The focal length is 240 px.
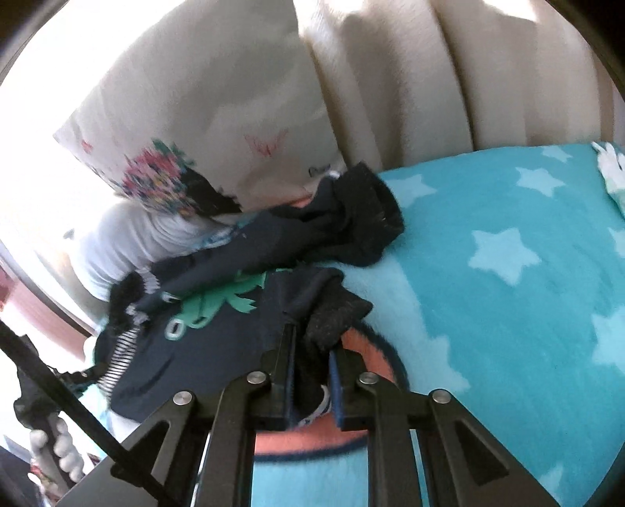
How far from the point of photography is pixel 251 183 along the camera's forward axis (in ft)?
0.79

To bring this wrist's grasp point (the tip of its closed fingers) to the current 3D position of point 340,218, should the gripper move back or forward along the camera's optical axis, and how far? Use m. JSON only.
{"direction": "forward", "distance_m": 0.052}

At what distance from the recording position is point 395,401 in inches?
2.53

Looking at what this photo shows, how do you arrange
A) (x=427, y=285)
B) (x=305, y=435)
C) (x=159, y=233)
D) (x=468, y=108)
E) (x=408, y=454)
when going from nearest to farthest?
(x=408, y=454)
(x=305, y=435)
(x=427, y=285)
(x=468, y=108)
(x=159, y=233)

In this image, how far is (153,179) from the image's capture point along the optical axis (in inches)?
8.67

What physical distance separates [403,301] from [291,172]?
176mm

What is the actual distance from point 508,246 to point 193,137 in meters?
0.27

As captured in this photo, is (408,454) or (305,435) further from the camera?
(305,435)

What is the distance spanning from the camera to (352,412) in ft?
0.21

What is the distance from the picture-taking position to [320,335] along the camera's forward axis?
0.10m

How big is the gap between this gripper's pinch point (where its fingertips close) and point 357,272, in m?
0.07

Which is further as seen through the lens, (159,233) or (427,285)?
(159,233)

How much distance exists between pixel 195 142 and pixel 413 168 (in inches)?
8.80

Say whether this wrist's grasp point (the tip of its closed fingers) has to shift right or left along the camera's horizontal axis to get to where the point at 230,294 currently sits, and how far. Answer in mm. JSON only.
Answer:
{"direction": "left", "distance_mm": 76}

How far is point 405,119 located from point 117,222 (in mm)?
440

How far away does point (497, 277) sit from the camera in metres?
0.12

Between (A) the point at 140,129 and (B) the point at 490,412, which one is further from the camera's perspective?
(A) the point at 140,129

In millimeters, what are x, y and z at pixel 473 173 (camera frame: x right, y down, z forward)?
(166, -93, 185)

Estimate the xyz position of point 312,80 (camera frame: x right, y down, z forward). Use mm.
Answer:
(5, -162, 164)

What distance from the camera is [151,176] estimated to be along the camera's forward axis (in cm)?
21.5

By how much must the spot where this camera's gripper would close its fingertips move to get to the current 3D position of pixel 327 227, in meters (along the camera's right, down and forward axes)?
(0.015, -0.068, 0.058)

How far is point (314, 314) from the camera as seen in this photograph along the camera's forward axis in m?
0.12

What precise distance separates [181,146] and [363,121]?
18.9 centimetres

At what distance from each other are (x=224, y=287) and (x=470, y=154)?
0.31m

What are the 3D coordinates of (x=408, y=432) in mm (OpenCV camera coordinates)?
(28, 45, 50)

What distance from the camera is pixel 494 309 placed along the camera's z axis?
11.2 cm

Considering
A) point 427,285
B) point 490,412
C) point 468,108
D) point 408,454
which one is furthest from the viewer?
point 468,108
